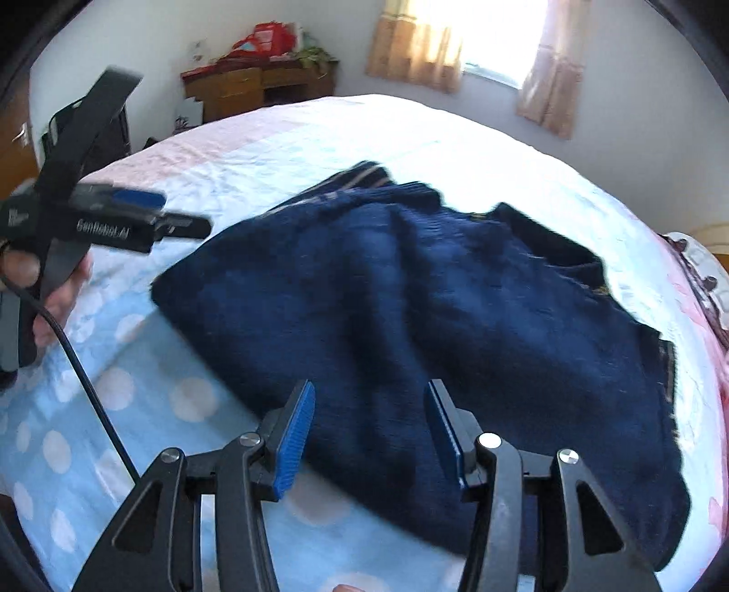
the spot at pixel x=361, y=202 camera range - 24.7 centimetres.
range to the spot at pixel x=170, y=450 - 6.3 centimetres.
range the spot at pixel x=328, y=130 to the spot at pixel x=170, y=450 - 62.1 centimetres.
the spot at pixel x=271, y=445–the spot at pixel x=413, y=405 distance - 8.6 centimetres.
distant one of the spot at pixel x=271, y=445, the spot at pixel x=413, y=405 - The spot at pixel x=413, y=405.
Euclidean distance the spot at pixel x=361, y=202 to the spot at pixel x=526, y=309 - 17.3 centimetres.
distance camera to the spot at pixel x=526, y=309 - 19.4 centimetres.
